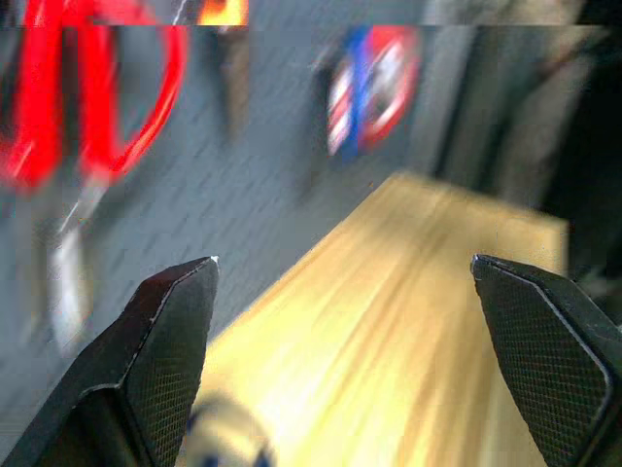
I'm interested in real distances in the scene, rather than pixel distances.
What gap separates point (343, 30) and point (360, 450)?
37.9cm

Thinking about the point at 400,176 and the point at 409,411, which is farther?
the point at 400,176

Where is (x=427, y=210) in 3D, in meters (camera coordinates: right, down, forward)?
(0.184, -0.039, 0.609)

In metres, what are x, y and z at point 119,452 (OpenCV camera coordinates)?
(-0.030, 0.034, 0.060)

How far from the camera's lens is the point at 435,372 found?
0.341 meters

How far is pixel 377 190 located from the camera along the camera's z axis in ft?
2.117

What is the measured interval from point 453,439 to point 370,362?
0.289 feet

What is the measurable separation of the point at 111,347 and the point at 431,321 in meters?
0.372

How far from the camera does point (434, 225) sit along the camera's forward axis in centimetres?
57.0

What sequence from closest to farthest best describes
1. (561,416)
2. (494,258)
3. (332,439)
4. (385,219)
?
(561,416), (494,258), (332,439), (385,219)

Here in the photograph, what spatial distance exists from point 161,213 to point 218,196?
0.194 ft

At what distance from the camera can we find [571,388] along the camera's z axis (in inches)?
2.53

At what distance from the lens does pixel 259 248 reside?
0.426 m

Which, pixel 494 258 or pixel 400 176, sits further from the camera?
pixel 400 176

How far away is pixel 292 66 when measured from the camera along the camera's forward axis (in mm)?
334

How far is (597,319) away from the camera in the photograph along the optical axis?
0.220ft

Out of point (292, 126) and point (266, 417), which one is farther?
point (292, 126)

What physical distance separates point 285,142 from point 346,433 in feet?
0.853

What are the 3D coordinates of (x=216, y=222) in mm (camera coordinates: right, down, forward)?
(-82, -11, 334)

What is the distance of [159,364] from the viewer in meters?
0.068

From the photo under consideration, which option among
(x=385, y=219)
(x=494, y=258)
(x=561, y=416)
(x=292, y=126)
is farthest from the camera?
(x=385, y=219)

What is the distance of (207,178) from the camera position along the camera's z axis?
0.299m

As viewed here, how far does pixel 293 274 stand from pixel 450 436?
8.66 inches
